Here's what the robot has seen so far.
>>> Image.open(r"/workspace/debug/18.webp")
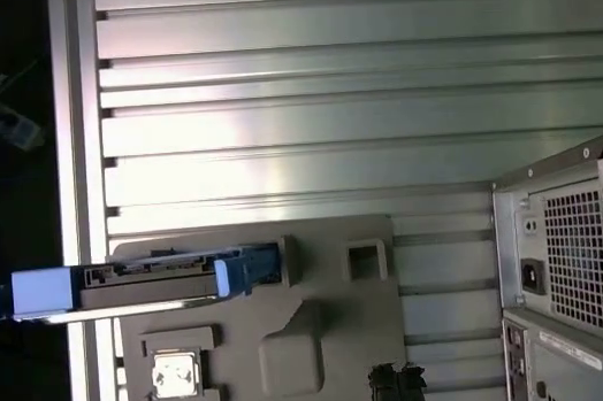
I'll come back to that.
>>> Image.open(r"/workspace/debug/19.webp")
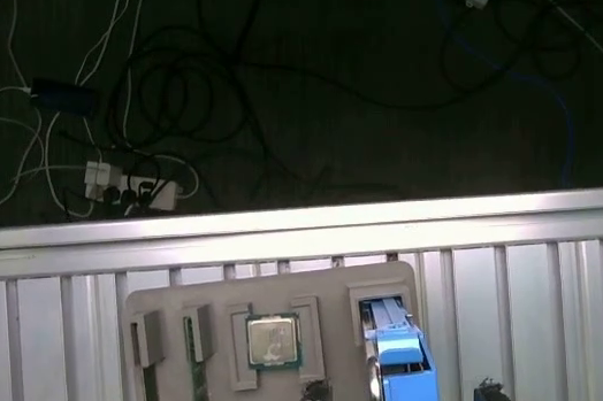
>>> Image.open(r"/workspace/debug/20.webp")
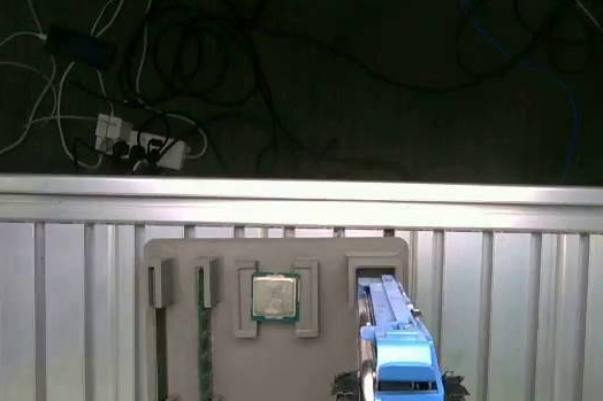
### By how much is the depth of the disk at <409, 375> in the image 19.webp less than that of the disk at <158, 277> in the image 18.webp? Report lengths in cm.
3.2

